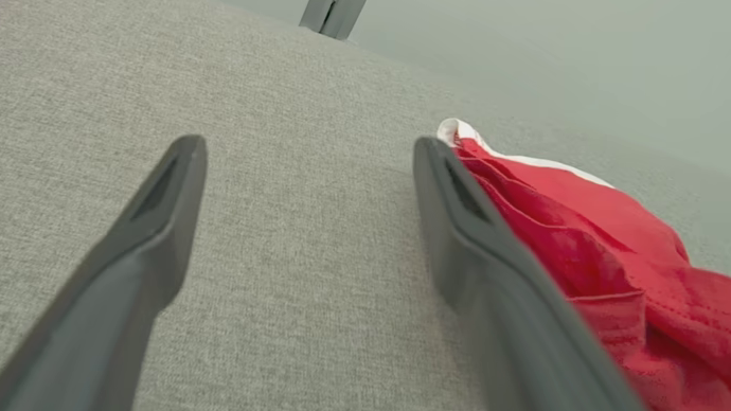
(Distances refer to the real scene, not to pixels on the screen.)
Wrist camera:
The distance of the spot at pixel (682, 110) from the spot at pixel (271, 102) is about 34 inches.
The distance of the spot at pixel (29, 9) from the spot at pixel (226, 273) is about 8 inches.
The distance of the spot at pixel (482, 100) from the spot at pixel (674, 36) is about 21 inches.
Of the spot at pixel (482, 100) and the spot at pixel (477, 234), the more remote from the camera is the spot at pixel (482, 100).
The range from the camera to the spot at pixel (674, 36) is 32 inches.
In terms of distance to the camera, between the spot at pixel (226, 273) and the spot at pixel (271, 102) the larger belongs to the spot at pixel (271, 102).
In camera coordinates, the spot at pixel (682, 110) has a depth of 36 inches.
Measured from the camera, the spot at pixel (29, 9) is 10 inches away.
